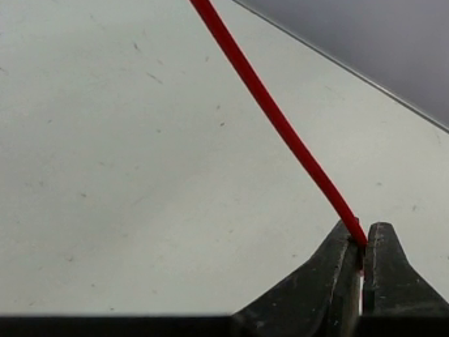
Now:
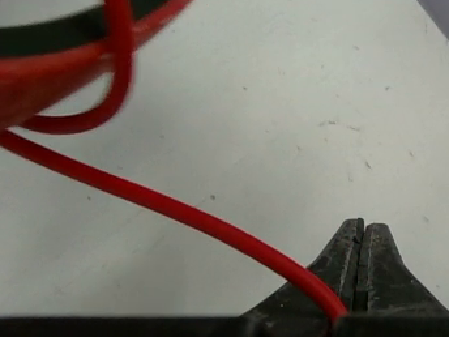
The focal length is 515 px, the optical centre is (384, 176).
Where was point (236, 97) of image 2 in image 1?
[290, 265]
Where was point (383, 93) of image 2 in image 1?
[412, 213]
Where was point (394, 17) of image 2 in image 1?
[407, 142]
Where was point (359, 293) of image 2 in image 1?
on the gripper
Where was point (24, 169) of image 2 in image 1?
out of view
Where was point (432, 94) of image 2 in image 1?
out of view
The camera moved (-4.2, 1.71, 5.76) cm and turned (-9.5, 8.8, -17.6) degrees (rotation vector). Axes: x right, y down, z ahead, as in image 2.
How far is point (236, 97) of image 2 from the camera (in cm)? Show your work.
Same point in image 1: (290, 265)
Lens distortion: small
Without the rotation = (290, 265) rotated by (9.5, -8.8, 17.6) degrees = (197, 136)
Shift in x = 197 - 236 = -39 px
Pixels from centre = 197 - 384 = -187 px
Depth = (focal length * move right - pixels from centre * move ahead) / shift = (515 * (-4.2) - (-187) * 5.76) / (-39) = (-2163 - (-1077.12)) / (-39) = -1085.88 / (-39) = 27.8 cm
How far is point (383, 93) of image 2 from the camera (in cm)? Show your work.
Same point in image 1: (412, 213)
Lens distortion: small
Without the rotation = (412, 213) rotated by (9.5, -8.8, 17.6) degrees = (334, 123)
Shift in x = 334 - 383 = -49 px
Pixels from centre = 334 - 384 = -50 px
Depth = (focal length * move right - pixels from centre * move ahead) / shift = (515 * (-4.2) - (-50) * 5.76) / (-49) = (-2163 - (-288)) / (-49) = -1875 / (-49) = 38.3 cm
